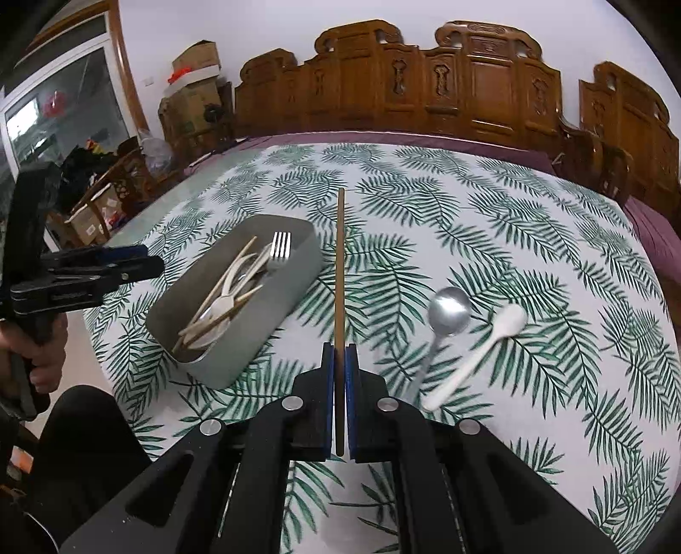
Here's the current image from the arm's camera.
Input: Please report the distance between the lens and the spot at pixel (392,232).
Output: 13.8 in
Input: I'm wondering how far the spot at pixel (531,157) is from the spot at pixel (392,232).
Output: 39.1 in
Input: Could you estimate how far the spot at pixel (326,70) is from the camera?
Output: 44.3 in
Input: Estimate how far from the lens the spot at pixel (513,339) is.
Output: 8.2 in
Input: What's the distance from my viewpoint to the spot at pixel (531,157)?
Output: 31.2 in
Input: What distance is the spot at pixel (418,114) from the camera at?
Output: 41.0 in
Input: Which one is farther, camera-wise: the spot at pixel (244,364) or the spot at pixel (396,76)?
Output: the spot at pixel (396,76)
